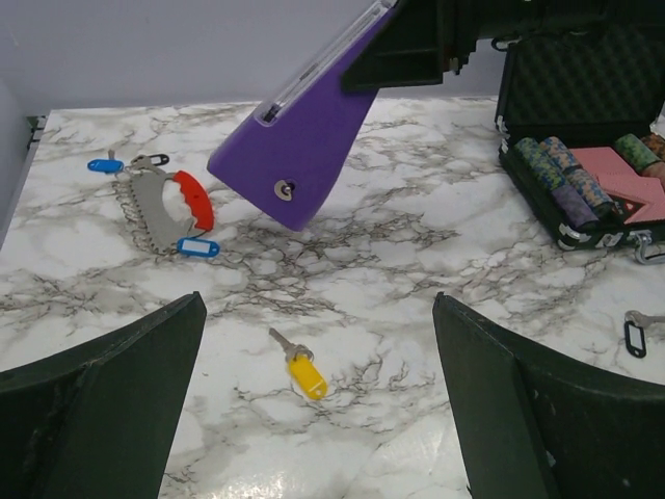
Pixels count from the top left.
axial distance tip to the blue-tagged key near 192,246 ... 23 centimetres.
axial distance tip to the yellow-headed key near 303,371 ... 9 centimetres.
axial distance tip to the plain silver key near 292,350 ... 11 centimetres.
side shift to align with the plain silver key near 292,350 ... 4 centimetres to the left.
the blue-tagged key near 192,246 horizontal side vs hand ... Left.
